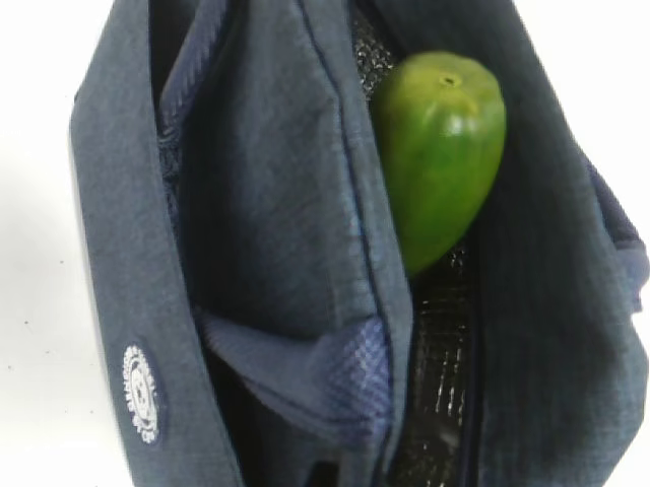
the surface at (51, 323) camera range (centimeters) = 26
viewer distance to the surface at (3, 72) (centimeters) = 29
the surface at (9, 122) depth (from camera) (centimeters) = 29
